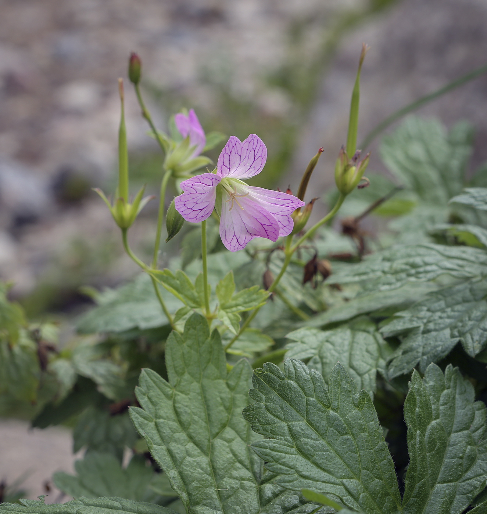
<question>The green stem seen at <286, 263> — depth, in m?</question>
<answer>0.169 m</answer>
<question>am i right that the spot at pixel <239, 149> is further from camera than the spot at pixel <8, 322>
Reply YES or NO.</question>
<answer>NO</answer>
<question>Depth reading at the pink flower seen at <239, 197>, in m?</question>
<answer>0.159 m</answer>
